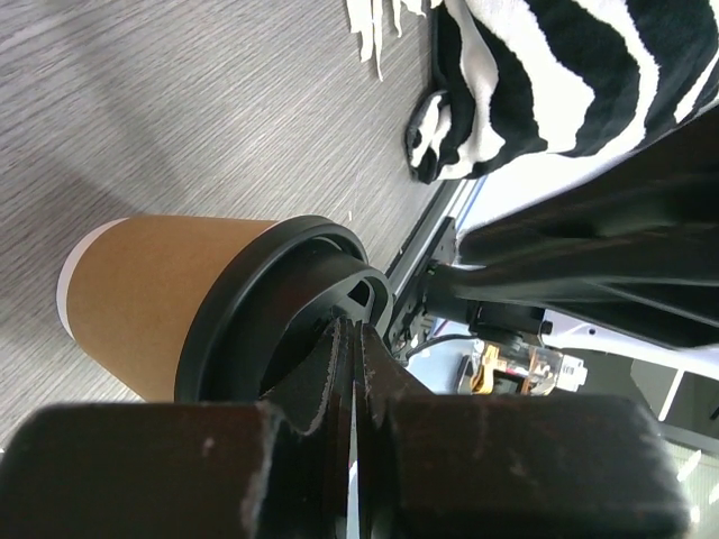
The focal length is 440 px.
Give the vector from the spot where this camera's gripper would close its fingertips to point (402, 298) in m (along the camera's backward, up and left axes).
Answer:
(-0.322, -0.010, -0.048)

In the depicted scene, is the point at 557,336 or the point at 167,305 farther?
the point at 557,336

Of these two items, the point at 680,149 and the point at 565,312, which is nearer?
the point at 680,149

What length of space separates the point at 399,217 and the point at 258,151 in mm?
214

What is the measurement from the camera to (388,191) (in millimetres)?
403

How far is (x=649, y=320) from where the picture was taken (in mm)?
140

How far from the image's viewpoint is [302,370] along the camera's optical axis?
9.6 centimetres

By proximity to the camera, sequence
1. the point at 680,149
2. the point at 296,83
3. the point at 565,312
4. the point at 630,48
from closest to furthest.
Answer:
1. the point at 680,149
2. the point at 565,312
3. the point at 296,83
4. the point at 630,48

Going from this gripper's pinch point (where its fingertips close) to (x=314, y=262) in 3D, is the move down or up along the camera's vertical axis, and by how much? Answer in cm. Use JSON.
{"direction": "up", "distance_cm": 2.1}

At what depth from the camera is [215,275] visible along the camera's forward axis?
12.2 cm

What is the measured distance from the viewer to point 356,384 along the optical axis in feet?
0.292

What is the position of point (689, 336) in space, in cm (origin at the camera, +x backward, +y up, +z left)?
(-13.7, -2.0, -10.4)

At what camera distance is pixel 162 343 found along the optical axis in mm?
123

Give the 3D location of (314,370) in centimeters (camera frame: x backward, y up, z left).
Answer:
(-9.5, -2.1, 1.0)

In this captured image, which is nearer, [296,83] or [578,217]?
[578,217]

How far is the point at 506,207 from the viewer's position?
0.778 m

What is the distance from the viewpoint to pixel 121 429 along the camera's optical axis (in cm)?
3.2

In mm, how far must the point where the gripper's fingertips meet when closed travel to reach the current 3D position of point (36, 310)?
117

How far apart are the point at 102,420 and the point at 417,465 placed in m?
0.023

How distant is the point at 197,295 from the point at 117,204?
88mm

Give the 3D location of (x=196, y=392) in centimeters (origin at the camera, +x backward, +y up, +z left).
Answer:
(-11.4, -3.1, 4.3)

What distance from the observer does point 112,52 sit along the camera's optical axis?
16.6 cm

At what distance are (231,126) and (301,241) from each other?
12.1 centimetres

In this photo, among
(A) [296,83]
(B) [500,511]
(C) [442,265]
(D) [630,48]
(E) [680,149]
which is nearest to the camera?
(B) [500,511]

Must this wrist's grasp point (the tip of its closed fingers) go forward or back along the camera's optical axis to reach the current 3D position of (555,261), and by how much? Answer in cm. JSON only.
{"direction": "back", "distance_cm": 3.1}

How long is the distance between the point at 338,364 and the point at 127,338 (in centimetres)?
7.6

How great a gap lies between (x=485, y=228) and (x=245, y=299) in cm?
7.4
